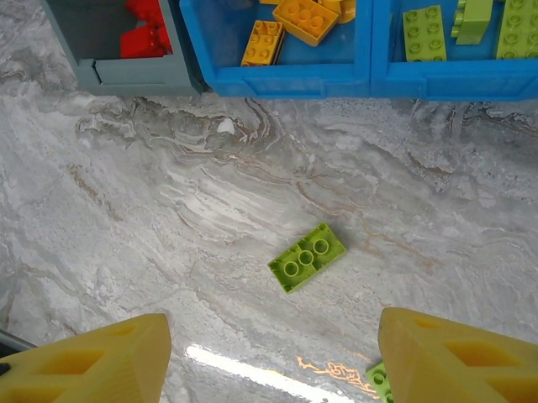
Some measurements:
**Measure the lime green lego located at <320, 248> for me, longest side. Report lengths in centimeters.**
6.2

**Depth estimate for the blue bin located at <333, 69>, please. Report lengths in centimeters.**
27.0

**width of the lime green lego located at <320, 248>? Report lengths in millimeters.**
31

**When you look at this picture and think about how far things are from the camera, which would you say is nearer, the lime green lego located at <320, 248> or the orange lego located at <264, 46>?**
lime green lego

